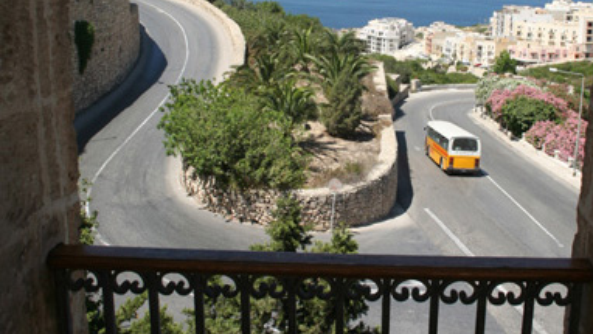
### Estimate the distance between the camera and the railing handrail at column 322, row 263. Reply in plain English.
The distance between the lens and the railing handrail at column 322, row 263 is 7.4 ft.

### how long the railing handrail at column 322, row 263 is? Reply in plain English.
A ruler laid along the railing handrail at column 322, row 263 would read about 5.3 ft.

